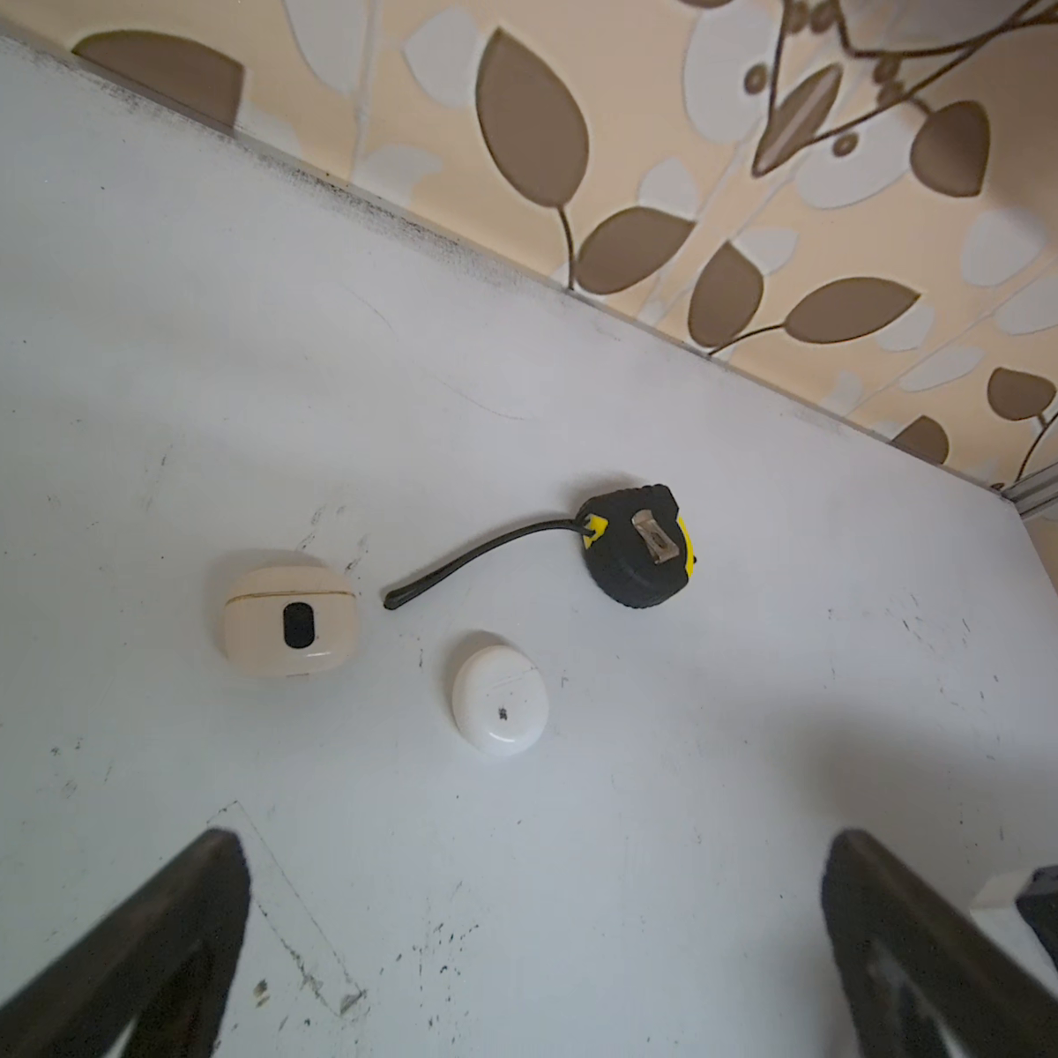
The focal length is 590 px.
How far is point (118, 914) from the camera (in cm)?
7.4
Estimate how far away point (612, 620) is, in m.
0.361
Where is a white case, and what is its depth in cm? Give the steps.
Pixel: (498, 693)
Opposite edges: (465, 659), (532, 744)
Size in pixels = sqrt((532 - 465)**2 + (744 - 659)**2) = 108 px
True size ~ 5.0 cm
Depth = focal length * true size / size in pixels = 590 * 5.0 / 108 = 27.3 cm
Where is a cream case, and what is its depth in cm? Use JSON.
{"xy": [286, 615], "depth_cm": 24.9}
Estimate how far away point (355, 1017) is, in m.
0.220
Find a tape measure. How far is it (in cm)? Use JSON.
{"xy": [637, 550], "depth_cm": 35.3}
